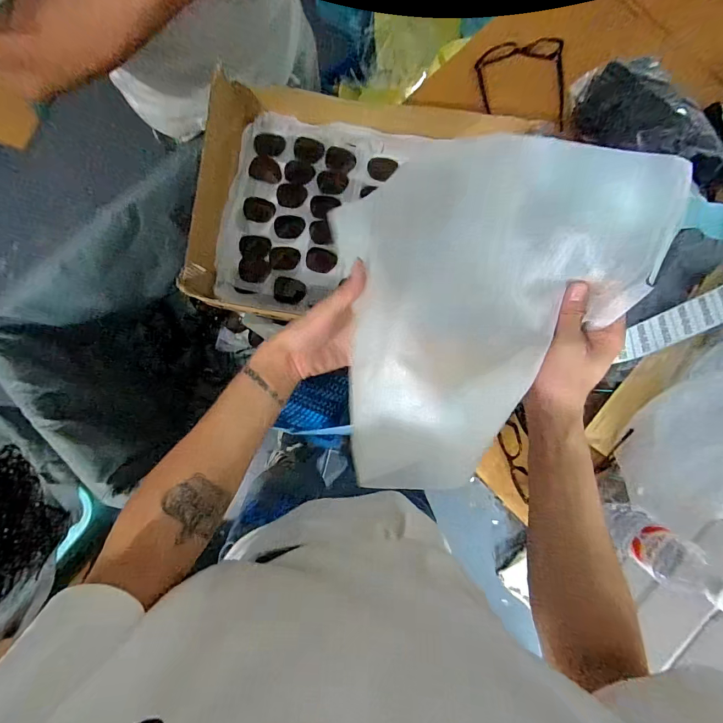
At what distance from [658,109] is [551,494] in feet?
1.798

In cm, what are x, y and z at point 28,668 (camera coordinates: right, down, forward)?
(-18.3, 16.9, 20.6)

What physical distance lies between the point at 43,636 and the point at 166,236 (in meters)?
0.731

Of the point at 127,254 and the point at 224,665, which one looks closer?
the point at 224,665

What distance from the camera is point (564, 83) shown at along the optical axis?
1.960ft

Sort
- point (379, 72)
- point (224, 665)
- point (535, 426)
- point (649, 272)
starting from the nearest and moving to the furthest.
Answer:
point (224, 665)
point (649, 272)
point (535, 426)
point (379, 72)

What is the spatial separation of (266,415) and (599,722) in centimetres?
31.4

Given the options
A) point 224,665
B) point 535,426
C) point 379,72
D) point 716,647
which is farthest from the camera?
point 379,72

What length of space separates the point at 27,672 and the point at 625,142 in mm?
828

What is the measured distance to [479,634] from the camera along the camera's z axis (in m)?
0.269

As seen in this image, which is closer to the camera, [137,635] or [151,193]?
[137,635]

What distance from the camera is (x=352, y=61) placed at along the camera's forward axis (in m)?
0.990

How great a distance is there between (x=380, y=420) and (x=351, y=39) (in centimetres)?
109.0

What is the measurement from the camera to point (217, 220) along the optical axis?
0.565 metres

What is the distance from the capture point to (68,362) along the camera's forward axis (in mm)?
774

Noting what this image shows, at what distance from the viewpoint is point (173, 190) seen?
736mm

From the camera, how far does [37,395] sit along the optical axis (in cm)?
66.0

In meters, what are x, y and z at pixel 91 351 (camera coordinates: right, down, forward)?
(-0.584, -0.021, 0.809)

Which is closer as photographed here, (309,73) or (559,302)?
(559,302)

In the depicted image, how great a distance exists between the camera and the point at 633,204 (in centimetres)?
28.6

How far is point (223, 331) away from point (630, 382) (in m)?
0.874

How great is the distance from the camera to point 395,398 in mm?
322

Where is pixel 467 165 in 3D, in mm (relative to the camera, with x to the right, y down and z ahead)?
(82, -152, 290)
